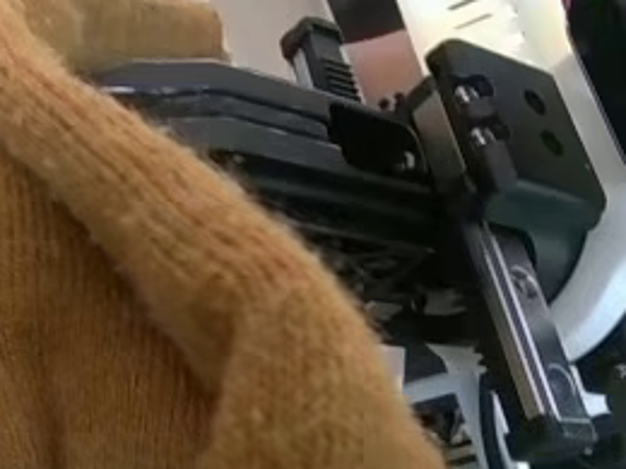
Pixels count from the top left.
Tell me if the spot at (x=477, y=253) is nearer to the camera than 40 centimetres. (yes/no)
Yes
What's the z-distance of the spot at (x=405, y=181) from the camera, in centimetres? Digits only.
17.0
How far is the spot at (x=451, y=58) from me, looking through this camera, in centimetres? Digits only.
17.3
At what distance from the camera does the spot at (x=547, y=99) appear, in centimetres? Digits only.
18.0
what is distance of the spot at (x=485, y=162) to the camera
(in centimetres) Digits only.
16.4
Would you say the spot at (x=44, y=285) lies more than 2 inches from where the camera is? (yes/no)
Yes
